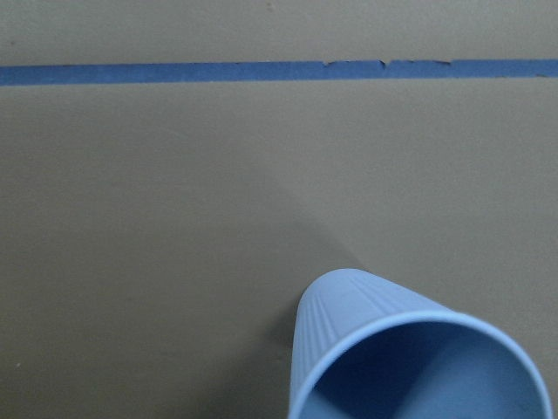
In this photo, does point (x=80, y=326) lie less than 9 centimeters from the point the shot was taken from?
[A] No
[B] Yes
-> A
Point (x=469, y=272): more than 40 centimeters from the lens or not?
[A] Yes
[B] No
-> B
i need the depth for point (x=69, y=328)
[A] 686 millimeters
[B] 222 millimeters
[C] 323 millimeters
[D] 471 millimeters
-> B
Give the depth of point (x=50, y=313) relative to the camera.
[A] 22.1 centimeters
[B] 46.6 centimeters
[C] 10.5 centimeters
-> A
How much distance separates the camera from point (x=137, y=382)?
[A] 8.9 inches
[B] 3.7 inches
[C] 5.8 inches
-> A
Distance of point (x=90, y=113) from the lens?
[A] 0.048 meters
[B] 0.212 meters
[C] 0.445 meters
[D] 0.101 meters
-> B
